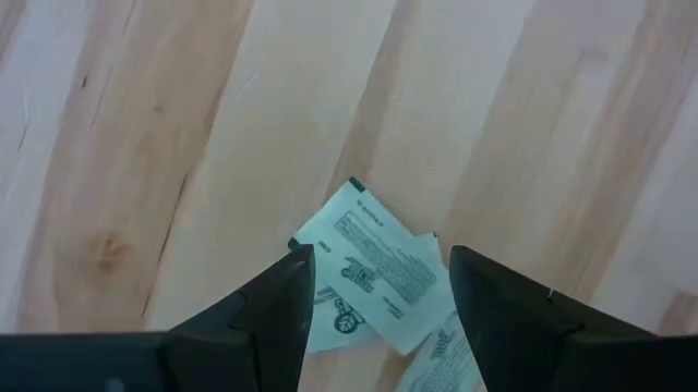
How wide is the stray packet at (384, 271) from the gripper's point of view (centimeters)? Answer in a sentence.
=> The width across the stray packet at (384, 271) works out to 3.5 centimeters.
What's the distance from my viewpoint to the stray packet at (384, 271) (centimeters)? Answer in a sentence.
=> The range from the camera to the stray packet at (384, 271) is 13.2 centimeters.
how long is the stray packet at (384, 271) actually, not in the image
In centimeters, please. Answer in a sentence.
=> The length of the stray packet at (384, 271) is about 6.5 centimeters.
